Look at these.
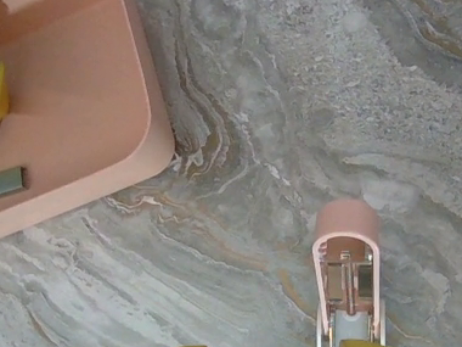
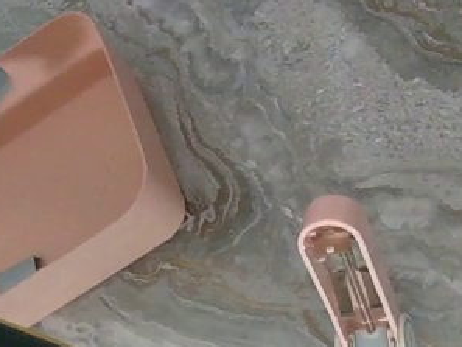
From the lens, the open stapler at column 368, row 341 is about 21.8 cm away.
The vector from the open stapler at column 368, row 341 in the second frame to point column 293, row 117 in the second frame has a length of 12.4 cm.
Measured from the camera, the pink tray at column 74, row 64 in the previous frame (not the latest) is 28.4 cm away.
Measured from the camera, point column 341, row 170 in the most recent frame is 27.7 cm away.
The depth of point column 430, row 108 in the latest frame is 26.8 cm.
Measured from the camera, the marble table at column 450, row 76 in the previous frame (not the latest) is 22.0 cm away.
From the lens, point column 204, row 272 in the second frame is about 28.9 cm away.
